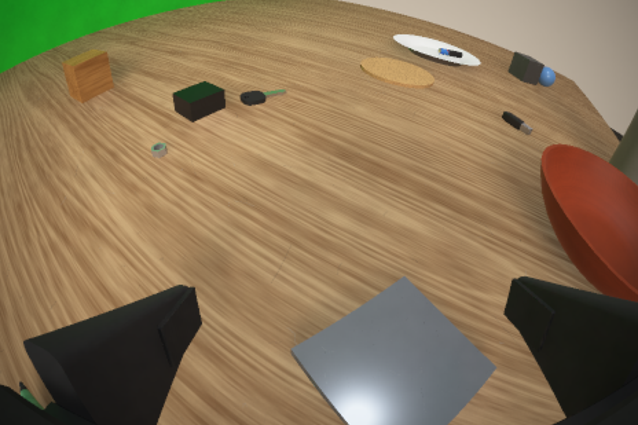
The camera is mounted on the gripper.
(1) Operator check: the block at (88, 74) left or right of TCP?
Solution: left
(2) The coaster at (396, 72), left of the hand or right of it?
Solution: right
(3) How far does the hand need to go straight ahead to be even with the nut (cm)? Digits only.
Solution: 9.3
(4) What's the range from the camera to the key (cm)? Digits only.
Solution: 23.7
(5) Estimate how far the block at (198, 101) sits to the left or right of the gripper tips. Measure in cm. Digits only. Positive means left.
Solution: 10.3
(6) By how much, and which way, is the key off to the side of the gripper (cm)? Digits only. Use signs: + is left.
Solution: 6.6
(7) how far left or right do the fingers have to go to be in line with the plug
Measure in cm. Digits only. Positive means left.
Solution: -18.7
(8) right of the claw: the bowl at (612, 230)?
Solution: yes
